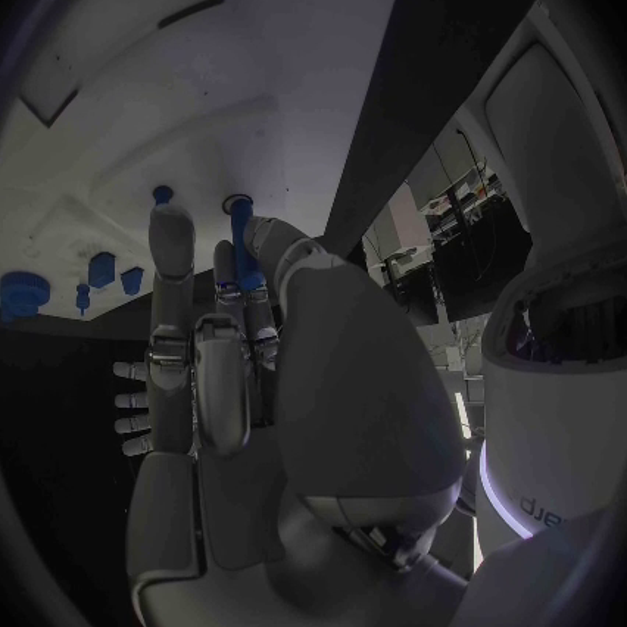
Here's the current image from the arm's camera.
Estimate the true distance between point (393, 203) and point (334, 122).
(A) 2783 mm
(B) 738 mm
(C) 380 mm
(D) 1433 mm
(D)
Give me the range from the camera to point (334, 122).
(A) 66 mm
(B) 95 mm
(C) 46 mm
(B)
What is the distance between the camera and point (249, 125)?
(A) 768 mm
(B) 352 mm
(C) 162 mm
(D) 74 mm
(D)
Need depth of point (162, 139) from the camera.
(A) 115 mm
(B) 60 mm
(B)
Depth check: is point (127, 321) in front of point (142, 265) from the camera's point of view?
(A) Yes
(B) No
(B)
What's the distance from my viewpoint to point (393, 203)?
(A) 2887 mm
(B) 1931 mm
(C) 1291 mm
(D) 4316 mm
(C)
Could you estimate how far point (298, 131) is from the camera?
(A) 55 mm
(B) 93 mm
(B)
